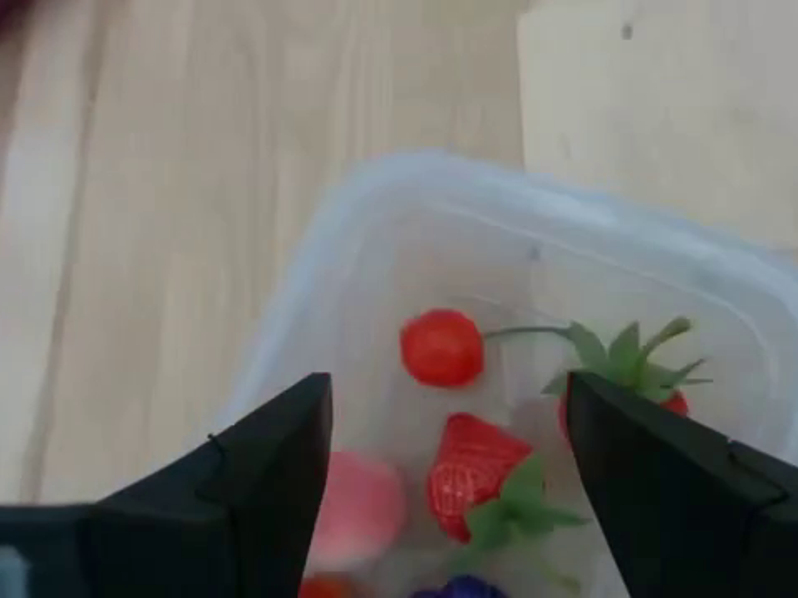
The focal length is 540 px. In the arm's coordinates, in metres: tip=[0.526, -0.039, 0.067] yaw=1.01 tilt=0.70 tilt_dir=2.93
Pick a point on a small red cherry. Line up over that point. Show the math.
Small red cherry: at (441, 348)
Where the gripper would land: (479, 413)
Offset right in the image ≈ -0.009 m
Offset up in the image ≈ 0.018 m
Image right, in the arm's axes = (cos(yaw), sin(yaw)) = (cos(1.01), sin(1.01)) = (0.532, 0.847)
Image up, in the arm's axes = (-sin(yaw), cos(yaw)) = (-0.847, 0.532)
Move = offset right × image right + offset up × image up = -0.009 × (0.532, 0.847) + 0.018 × (-0.847, 0.532) = (-0.020, 0.002) m
New position = tip + move = (0.526, -0.039) + (-0.020, 0.002) = (0.506, -0.037) m
Length of the move = √((-0.020)² + 0.002²) = 0.02010 m
Lined up before the move (within 0.02 m)? 0.02010 ≥ 0.02, so no
